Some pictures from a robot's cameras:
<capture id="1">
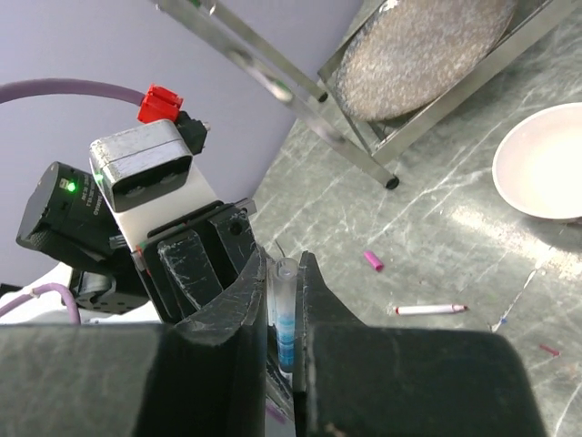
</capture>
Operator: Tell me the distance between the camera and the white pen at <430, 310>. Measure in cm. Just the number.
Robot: 42.3
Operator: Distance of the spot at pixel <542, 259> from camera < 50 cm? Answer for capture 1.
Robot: yes
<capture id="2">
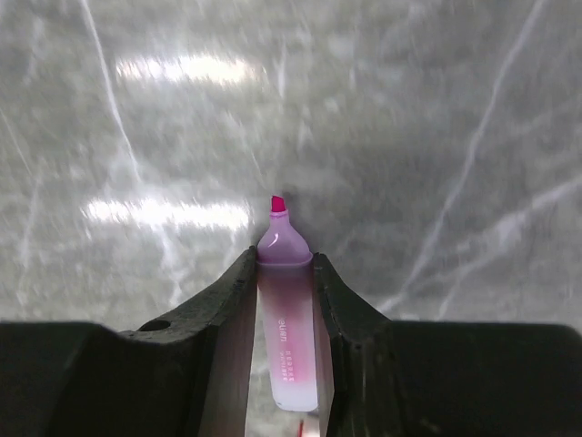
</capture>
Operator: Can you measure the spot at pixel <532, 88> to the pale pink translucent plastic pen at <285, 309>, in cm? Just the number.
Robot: 12.2
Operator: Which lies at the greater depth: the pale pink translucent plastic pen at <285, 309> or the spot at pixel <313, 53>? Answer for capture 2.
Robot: pale pink translucent plastic pen at <285, 309>
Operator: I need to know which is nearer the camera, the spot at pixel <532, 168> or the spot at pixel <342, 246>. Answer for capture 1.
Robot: spot at pixel <532, 168>
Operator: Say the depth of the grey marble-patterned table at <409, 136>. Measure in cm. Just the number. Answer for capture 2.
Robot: 13.2
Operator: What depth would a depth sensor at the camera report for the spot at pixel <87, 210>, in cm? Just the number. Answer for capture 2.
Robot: 15.0
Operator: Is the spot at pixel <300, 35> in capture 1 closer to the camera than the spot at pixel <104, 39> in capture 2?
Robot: no
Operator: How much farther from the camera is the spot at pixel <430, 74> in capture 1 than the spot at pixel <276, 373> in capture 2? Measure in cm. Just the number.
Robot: 31.0
